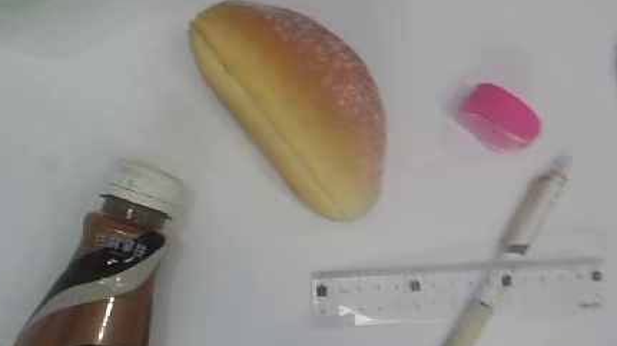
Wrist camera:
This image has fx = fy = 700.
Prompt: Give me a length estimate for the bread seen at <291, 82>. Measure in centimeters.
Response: 10.8 centimetres

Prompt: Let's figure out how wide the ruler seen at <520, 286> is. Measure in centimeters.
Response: 2.6 centimetres

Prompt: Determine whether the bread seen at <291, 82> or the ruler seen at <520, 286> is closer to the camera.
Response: The bread

